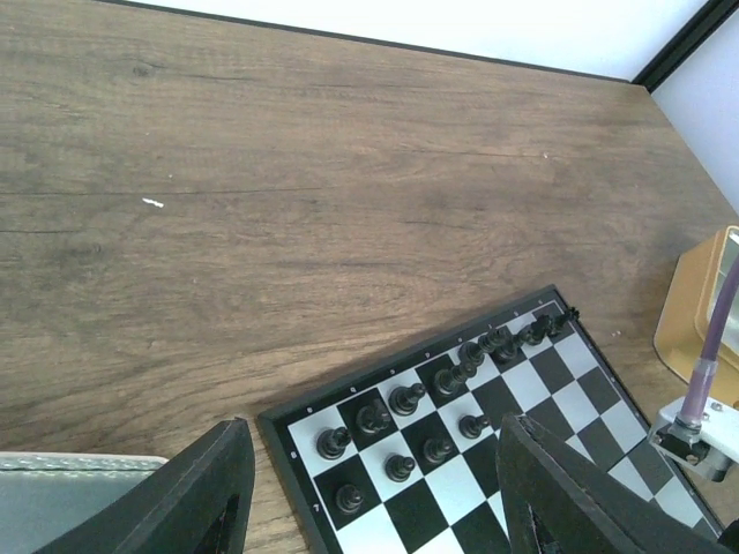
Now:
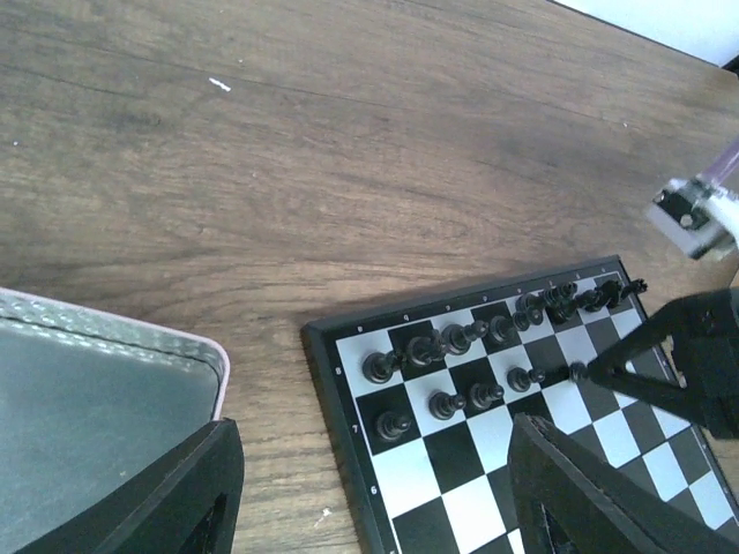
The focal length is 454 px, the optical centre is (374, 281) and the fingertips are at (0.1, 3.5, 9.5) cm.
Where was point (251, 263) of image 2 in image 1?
[201, 366]
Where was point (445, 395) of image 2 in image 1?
[399, 457]
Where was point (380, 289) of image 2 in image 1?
[328, 364]
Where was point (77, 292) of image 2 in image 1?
[38, 429]
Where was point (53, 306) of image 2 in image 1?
[10, 456]
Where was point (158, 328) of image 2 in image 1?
[110, 456]
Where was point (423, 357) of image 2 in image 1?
[371, 426]
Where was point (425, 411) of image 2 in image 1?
[382, 476]
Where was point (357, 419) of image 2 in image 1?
[317, 498]
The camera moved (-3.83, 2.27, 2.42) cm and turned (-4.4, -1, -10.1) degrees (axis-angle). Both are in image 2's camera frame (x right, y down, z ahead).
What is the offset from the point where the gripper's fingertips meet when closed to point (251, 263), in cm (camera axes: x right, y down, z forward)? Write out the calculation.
In image 1: (201, 366)
Lens distortion: small
With the camera's turn undone = (201, 366) rotated by (4.4, 1, 10.1) degrees = (202, 300)
Shift in x = 202 - 251 = -49 px
Pixels from centre = 202 - 374 = -172 px
Depth = (focal length * move right - pixels from centre * move ahead) / shift = (454 * (-3.83) - (-172) * 2.42) / (-49) = (-1738.82 - (-416.24)) / (-49) = -1322.58 / (-49) = 27.0 cm
Right of the camera = (x - centre x) * depth / focal length = (251 - 374) * 27.0 / 454 = -7.3 cm
Down from the camera = (y - centre y) * depth / focal length = (263 - 281) * 27.0 / 454 = -1.1 cm
Offset = (right, down, depth) - fingertips = (-7.3, -1.1, 27.0) - (0.1, 3.5, 9.5) = (-7.4, -4.6, 17.5) cm
If I closed now, would that point be between the fingertips? no
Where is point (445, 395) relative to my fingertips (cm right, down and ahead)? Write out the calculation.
In image 1: (399, 457)
Lens distortion: small
With the camera's turn undone = (399, 457) rotated by (4.4, 1, 10.1) degrees = (379, 421)
Shift in x = 379 - 445 = -66 px
Pixels from centre = 379 - 374 = 5 px
Depth = (focal length * move right - pixels from centre * move ahead) / shift = (454 * (-3.83) - 5 * 2.42) / (-66) = (-1738.82 - 12.1) / (-66) = -1750.92 / (-66) = 26.5 cm
Right of the camera = (x - centre x) * depth / focal length = (445 - 374) * 26.5 / 454 = 4.1 cm
Down from the camera = (y - centre y) * depth / focal length = (395 - 281) * 26.5 / 454 = 6.7 cm
Offset = (right, down, depth) - fingertips = (4.1, 6.7, 26.5) - (0.1, 3.5, 9.5) = (4.0, 3.2, 17.0) cm
If I closed now, would that point be between the fingertips? no
